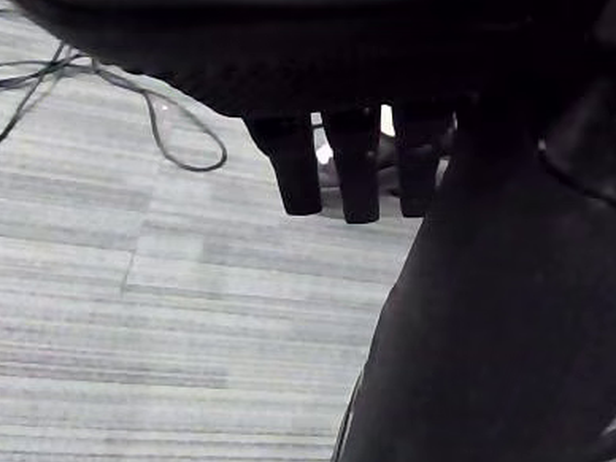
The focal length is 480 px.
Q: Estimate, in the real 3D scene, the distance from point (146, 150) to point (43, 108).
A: 157 millimeters.
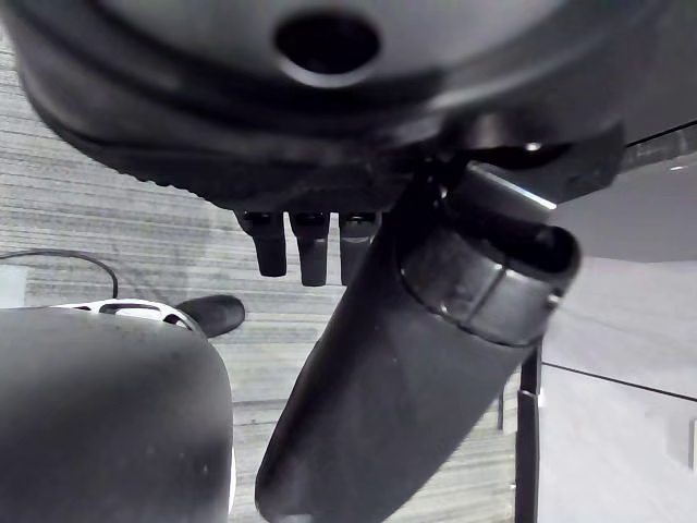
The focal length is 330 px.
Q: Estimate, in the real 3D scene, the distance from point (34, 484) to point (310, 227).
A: 107 millimeters.
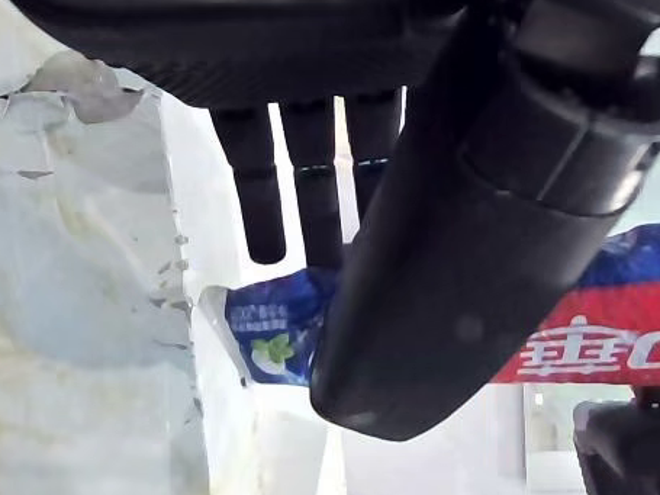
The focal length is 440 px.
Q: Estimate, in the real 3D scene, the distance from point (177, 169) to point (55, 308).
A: 74 millimeters.
